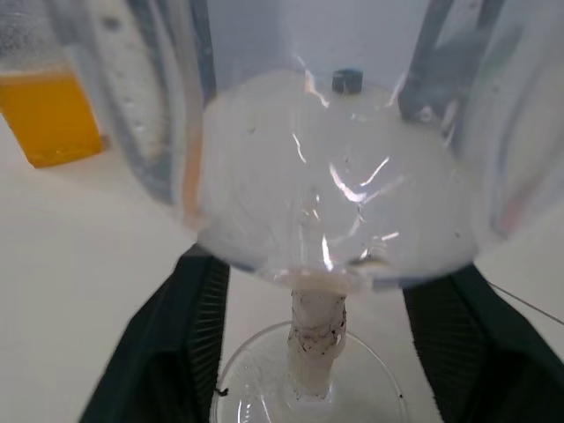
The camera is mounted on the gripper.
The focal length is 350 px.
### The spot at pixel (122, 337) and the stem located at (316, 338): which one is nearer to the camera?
The spot at pixel (122, 337) is closer.

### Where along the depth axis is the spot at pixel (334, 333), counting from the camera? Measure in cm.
9 centimeters, roughly.

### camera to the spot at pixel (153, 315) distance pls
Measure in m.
0.06 meters.

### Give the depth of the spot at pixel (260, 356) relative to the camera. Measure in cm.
13 centimeters or so.

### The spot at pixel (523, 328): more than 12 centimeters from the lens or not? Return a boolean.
False

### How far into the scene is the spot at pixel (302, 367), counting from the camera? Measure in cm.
It's 10 centimeters away.

